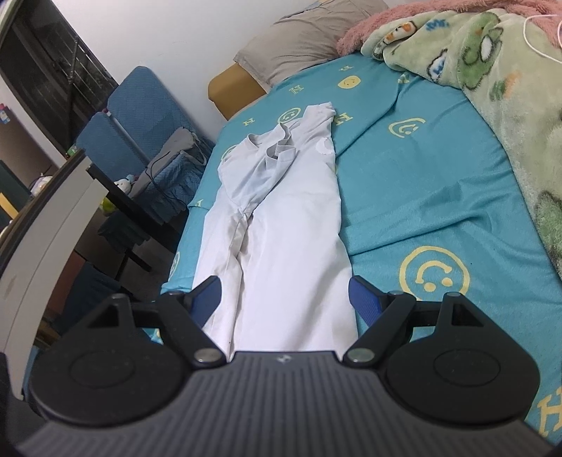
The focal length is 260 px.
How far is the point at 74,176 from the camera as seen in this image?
643 millimetres

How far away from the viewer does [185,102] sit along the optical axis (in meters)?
1.25

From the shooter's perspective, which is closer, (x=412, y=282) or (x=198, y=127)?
(x=412, y=282)

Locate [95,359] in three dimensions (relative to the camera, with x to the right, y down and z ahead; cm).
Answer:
(-4.8, 3.6, 4.6)

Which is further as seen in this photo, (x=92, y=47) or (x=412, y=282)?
(x=92, y=47)

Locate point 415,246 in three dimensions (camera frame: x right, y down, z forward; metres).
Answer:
(0.143, 0.031, 0.263)

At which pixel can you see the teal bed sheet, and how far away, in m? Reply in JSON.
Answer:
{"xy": [432, 197], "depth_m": 0.280}

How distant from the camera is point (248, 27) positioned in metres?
0.99

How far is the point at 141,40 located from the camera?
3.195 feet

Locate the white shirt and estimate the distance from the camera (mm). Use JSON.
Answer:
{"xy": [292, 225], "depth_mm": 354}

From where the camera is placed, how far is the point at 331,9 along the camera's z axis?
80.7cm

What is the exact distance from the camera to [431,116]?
1.329ft

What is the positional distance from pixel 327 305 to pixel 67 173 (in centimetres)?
85.9

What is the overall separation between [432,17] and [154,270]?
1717 millimetres

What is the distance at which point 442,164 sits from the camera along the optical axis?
1.074ft

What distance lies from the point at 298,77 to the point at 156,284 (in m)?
1.26

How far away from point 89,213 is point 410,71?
102.6 cm

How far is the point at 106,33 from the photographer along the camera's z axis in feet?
2.95

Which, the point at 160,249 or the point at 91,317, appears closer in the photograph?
the point at 91,317
